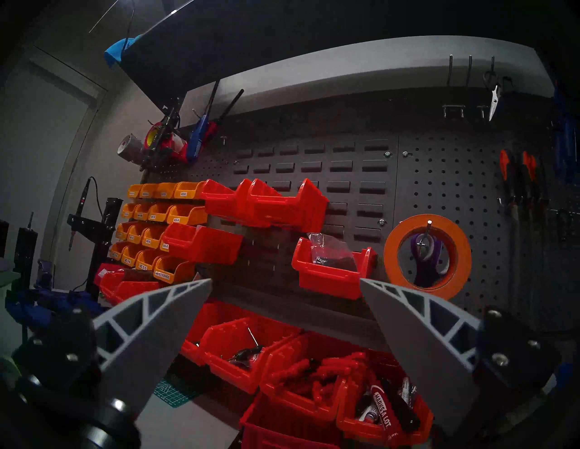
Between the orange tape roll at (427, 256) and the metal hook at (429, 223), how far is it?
3.2 inches
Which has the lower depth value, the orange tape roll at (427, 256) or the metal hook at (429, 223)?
the metal hook
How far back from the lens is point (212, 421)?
11.8 inches
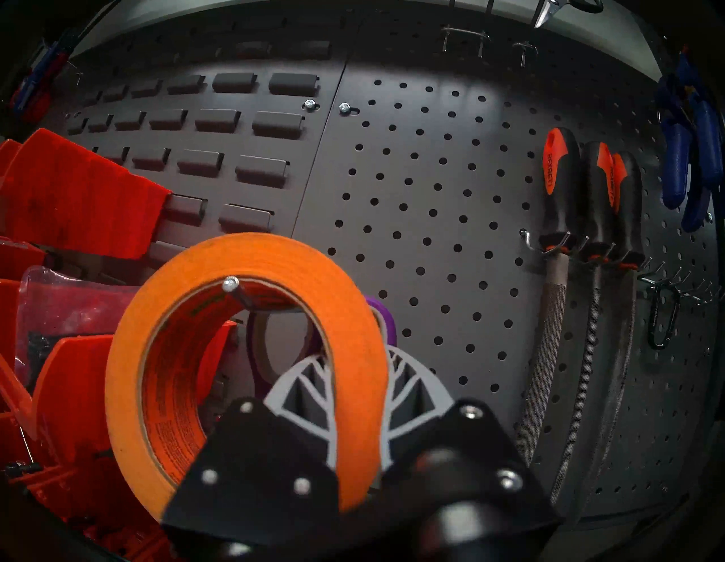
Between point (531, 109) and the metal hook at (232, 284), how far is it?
11.8 inches
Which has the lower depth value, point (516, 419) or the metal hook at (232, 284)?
the metal hook at (232, 284)
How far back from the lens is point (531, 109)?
9.1 inches
